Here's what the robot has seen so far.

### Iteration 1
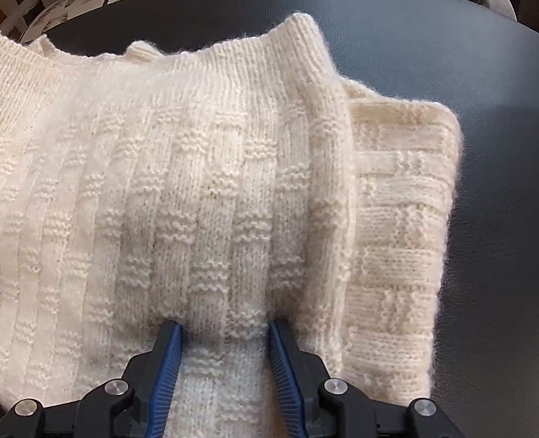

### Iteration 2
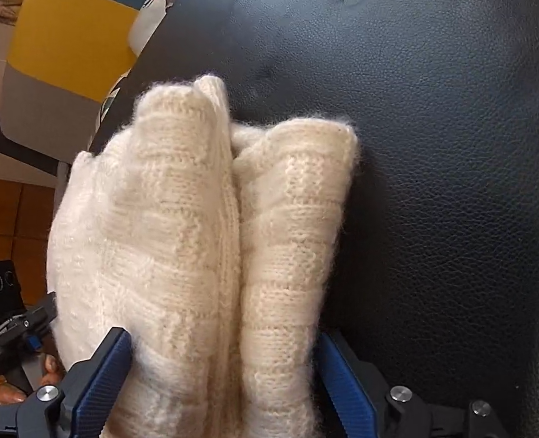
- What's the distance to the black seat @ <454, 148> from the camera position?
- about 7.5 centimeters
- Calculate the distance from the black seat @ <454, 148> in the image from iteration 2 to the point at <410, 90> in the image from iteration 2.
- about 2.5 centimeters
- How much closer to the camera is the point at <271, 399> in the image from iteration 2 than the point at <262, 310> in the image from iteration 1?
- 2.9 centimeters
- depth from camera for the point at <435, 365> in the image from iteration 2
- about 7.1 centimeters
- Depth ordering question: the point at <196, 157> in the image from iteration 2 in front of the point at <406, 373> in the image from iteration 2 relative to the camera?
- no
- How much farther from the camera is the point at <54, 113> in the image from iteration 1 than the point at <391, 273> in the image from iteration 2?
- 7.1 centimeters
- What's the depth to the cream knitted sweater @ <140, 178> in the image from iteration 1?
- about 12.4 centimeters
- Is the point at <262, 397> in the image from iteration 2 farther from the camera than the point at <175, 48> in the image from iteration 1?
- no
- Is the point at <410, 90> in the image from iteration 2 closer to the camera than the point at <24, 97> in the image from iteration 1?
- yes
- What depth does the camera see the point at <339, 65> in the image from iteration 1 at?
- about 18.2 centimeters
